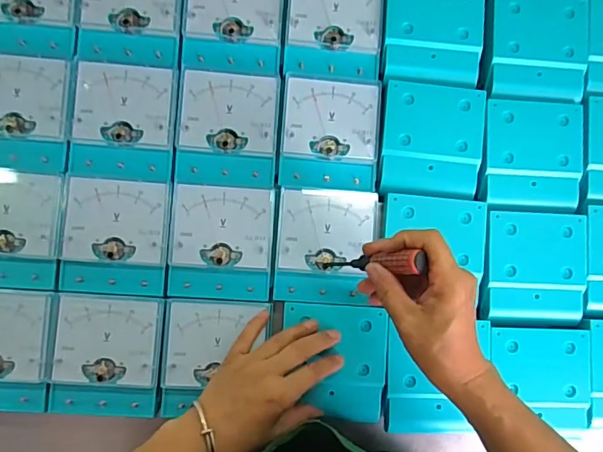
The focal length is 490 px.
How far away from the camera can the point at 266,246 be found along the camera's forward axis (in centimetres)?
48.7

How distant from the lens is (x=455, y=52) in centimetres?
51.6

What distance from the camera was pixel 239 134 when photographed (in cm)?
50.4

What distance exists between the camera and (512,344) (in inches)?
18.47

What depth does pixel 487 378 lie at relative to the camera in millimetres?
356

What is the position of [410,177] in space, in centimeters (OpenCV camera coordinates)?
(11.0, -4.8, 49.9)

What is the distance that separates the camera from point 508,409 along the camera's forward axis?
340mm

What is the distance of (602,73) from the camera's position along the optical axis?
0.511 meters

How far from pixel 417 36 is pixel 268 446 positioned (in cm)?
41.8

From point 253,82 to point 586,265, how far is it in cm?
38.1

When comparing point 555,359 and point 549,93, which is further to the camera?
point 549,93

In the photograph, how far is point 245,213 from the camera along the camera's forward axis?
1.618 ft

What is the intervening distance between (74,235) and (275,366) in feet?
0.765

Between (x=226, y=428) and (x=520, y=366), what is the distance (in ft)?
0.939

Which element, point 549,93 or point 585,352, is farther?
point 549,93

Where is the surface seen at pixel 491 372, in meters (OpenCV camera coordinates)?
(0.146, 0.112, 0.363)

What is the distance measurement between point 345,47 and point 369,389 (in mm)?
345

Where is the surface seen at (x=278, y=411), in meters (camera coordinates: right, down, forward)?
(-0.019, 0.154, 0.401)

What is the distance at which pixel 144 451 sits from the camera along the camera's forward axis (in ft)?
1.241

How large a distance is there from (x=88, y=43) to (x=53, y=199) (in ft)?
0.517
